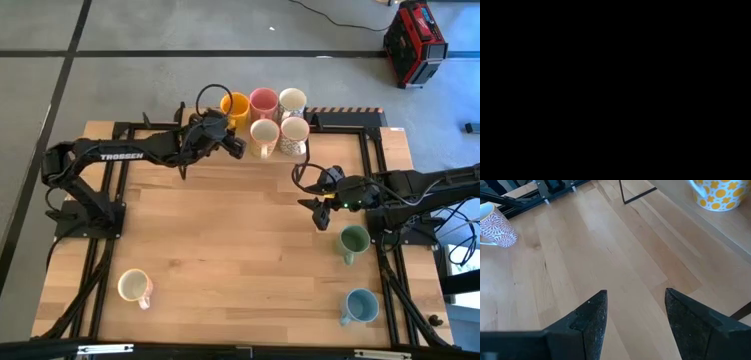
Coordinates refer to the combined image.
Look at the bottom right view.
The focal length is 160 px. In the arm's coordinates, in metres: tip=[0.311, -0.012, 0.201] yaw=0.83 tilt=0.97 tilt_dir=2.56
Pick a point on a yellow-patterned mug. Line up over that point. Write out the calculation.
Yellow-patterned mug: pixel (721, 192)
Where the gripper would land: (654, 348)
Offset right in the image ≈ 0.105 m
Offset up in the image ≈ 0.138 m
Image right, in the arm's axes = (cos(yaw), sin(yaw)) = (cos(0.83), sin(0.83)) = (0.675, 0.738)
Image up, in the arm's axes = (-sin(yaw), cos(yaw)) = (-0.738, 0.675)
Move = offset right · image right + offset up · image up = 0.105 · (0.675, 0.738) + 0.138 · (-0.738, 0.675) = (-0.031, 0.171) m
New position = tip + move = (0.311, -0.012) + (-0.031, 0.171) = (0.280, 0.159) m
Length of the move = √((-0.031)² + 0.171²) = 0.174 m
Already lined up (within 0.02 m)? 0.174 ≥ 0.02, so no
